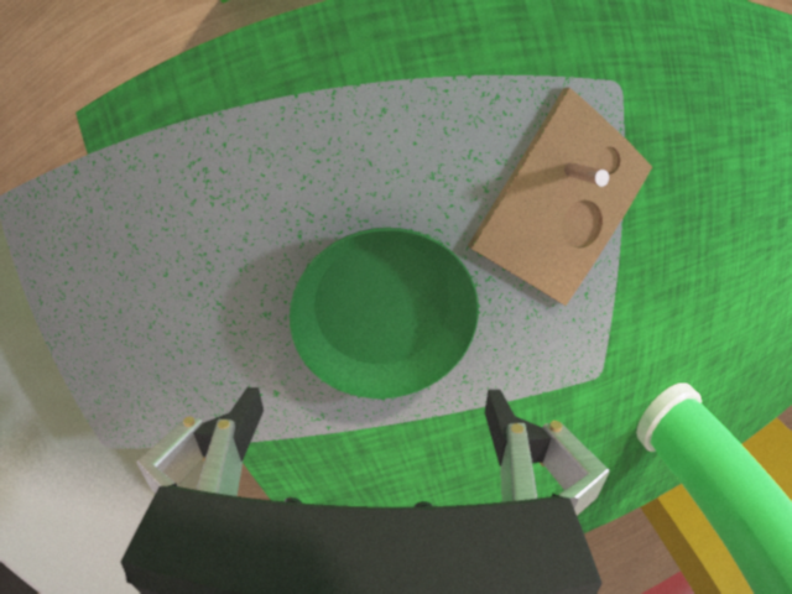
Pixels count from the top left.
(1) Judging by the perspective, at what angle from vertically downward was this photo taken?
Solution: approximately 25 deg
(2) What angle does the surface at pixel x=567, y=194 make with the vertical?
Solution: approximately 90 deg
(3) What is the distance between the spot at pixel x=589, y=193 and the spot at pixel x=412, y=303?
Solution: approximately 6 inches
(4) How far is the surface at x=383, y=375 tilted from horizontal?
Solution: approximately 48 deg
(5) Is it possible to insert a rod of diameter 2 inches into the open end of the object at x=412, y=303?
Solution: yes
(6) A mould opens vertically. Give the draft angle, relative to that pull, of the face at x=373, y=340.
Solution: approximately 90 deg
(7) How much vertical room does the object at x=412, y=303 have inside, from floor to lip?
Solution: approximately 1 inch
